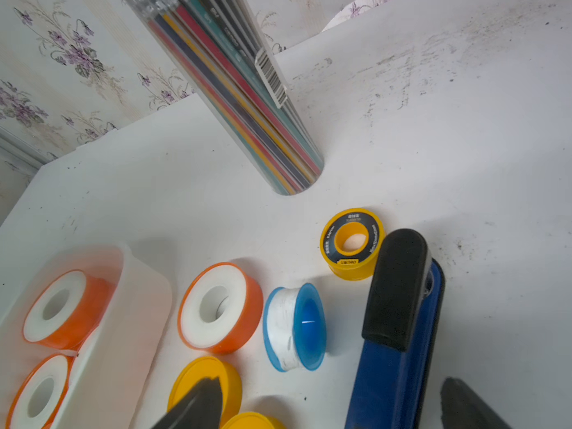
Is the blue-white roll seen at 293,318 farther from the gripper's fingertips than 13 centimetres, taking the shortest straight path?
no
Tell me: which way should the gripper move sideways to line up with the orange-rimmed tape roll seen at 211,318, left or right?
left
